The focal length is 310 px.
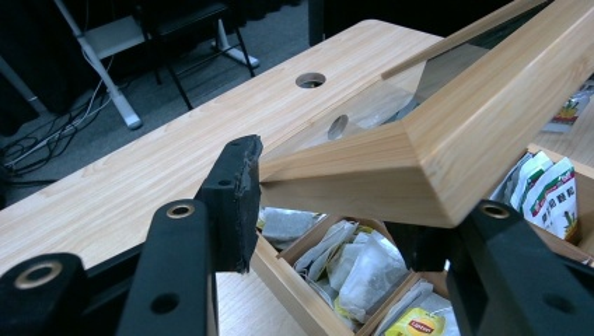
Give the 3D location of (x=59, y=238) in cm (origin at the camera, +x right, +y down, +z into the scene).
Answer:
(-26.2, 7.7, 33.2)

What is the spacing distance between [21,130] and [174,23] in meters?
1.118

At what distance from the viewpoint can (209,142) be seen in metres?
0.419

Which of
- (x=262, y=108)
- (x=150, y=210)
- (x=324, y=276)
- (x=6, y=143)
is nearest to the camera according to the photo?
(x=324, y=276)

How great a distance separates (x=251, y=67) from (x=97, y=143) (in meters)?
0.943

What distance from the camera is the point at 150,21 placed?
140.7cm

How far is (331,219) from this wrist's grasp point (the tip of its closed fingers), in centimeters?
12.7

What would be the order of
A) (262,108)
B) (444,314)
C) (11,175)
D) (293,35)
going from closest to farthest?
1. (444,314)
2. (262,108)
3. (11,175)
4. (293,35)

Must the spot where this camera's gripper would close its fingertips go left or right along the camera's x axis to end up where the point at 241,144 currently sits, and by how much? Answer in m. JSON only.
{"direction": "left", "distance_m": 0.025}

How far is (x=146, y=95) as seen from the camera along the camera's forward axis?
1.847m

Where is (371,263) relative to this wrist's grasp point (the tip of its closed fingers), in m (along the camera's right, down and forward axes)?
(0.045, 0.069, 0.096)

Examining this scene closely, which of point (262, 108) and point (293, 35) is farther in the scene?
point (293, 35)

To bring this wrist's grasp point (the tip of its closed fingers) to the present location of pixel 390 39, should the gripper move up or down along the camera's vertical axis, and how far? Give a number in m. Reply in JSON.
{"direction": "up", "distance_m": 0.238}

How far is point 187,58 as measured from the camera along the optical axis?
2132 mm

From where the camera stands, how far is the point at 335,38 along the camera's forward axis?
23.60 inches

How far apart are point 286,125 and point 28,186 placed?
61.75 inches

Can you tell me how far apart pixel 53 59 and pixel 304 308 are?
2.164 meters

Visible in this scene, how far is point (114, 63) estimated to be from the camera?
1.894m

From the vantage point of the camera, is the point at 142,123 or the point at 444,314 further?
the point at 142,123

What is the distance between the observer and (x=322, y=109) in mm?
441

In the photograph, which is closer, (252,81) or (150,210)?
(150,210)

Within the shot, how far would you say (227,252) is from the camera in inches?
3.35

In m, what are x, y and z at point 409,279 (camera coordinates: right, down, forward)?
(0.072, 0.072, 0.195)

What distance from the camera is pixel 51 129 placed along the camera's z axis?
168.2cm

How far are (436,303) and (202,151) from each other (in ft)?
1.057

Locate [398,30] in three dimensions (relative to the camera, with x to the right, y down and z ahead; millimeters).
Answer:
(199, -272, 596)

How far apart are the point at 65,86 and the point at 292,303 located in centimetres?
215.5
